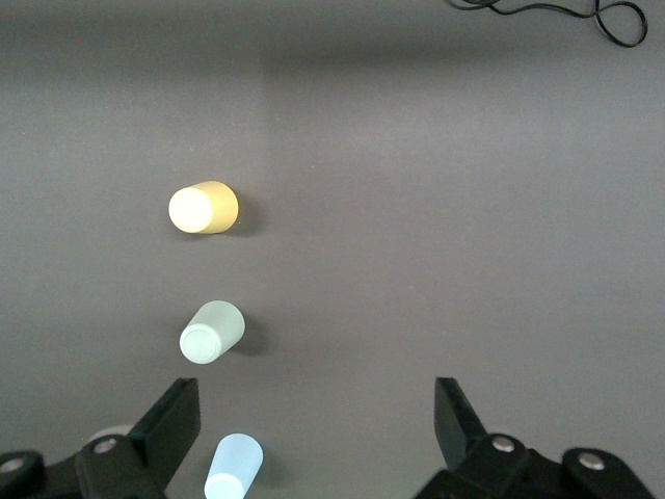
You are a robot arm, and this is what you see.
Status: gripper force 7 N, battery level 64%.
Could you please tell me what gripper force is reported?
7 N
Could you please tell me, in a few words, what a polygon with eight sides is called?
An octagon
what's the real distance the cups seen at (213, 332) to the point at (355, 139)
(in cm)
about 32.7 cm
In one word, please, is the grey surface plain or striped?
Plain
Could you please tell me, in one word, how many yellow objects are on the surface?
One
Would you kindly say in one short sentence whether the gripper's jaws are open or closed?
The gripper's jaws are open.
